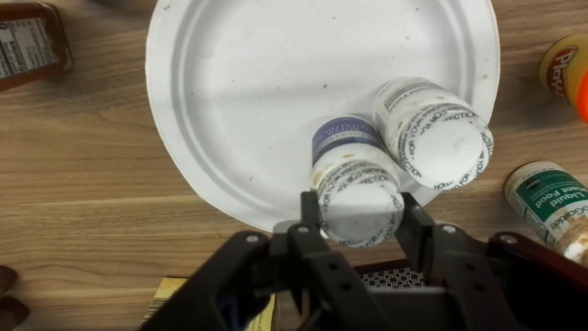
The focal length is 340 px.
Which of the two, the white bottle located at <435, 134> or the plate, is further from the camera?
the plate
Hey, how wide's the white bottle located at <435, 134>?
approximately 4.2 centimeters
